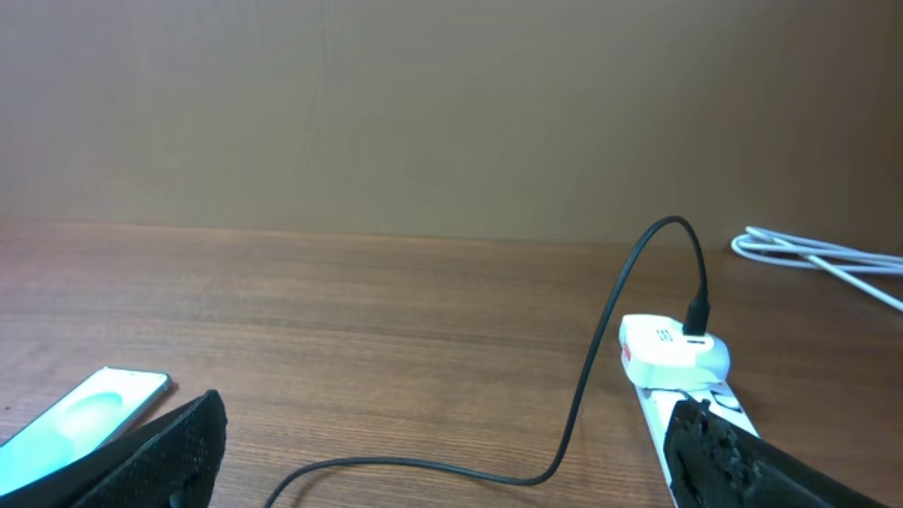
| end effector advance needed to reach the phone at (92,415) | 179mm |
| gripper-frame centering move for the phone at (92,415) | left 261mm; down 175mm |
